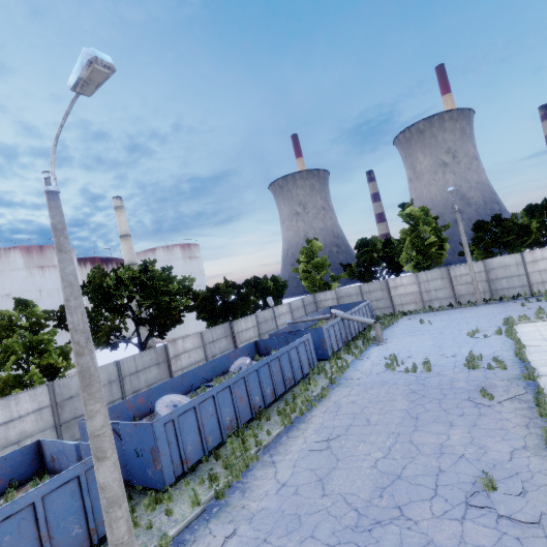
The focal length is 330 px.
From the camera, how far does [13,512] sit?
25.1 ft

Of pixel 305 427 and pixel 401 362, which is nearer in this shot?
pixel 305 427

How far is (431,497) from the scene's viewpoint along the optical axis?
769 cm

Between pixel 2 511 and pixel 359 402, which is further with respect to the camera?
pixel 359 402

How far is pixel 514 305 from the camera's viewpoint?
2499 cm

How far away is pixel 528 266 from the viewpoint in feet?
88.7

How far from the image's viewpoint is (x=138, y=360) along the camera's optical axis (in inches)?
723

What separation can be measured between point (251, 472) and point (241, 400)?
12.3 ft

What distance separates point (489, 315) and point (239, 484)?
21.8 metres

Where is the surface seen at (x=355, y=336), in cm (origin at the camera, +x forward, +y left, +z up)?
(2597, -653, -502)

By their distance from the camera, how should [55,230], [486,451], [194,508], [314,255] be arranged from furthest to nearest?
1. [314,255]
2. [194,508]
3. [486,451]
4. [55,230]

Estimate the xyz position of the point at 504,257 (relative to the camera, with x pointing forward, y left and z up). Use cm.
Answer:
(2791, -2017, 132)

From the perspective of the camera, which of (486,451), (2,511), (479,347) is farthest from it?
(479,347)

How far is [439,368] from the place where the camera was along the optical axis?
51.5ft

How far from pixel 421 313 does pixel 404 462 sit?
937 inches

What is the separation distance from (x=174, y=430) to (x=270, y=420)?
4.59 meters

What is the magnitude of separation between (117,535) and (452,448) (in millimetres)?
8594

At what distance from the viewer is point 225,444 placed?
13.3 m

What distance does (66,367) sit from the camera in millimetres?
20099

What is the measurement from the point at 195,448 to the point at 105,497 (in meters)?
5.71

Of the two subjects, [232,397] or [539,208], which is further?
[539,208]

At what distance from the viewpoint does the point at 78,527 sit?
8.62 m

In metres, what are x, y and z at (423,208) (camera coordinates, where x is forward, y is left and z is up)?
(32.94, -15.35, 6.61)
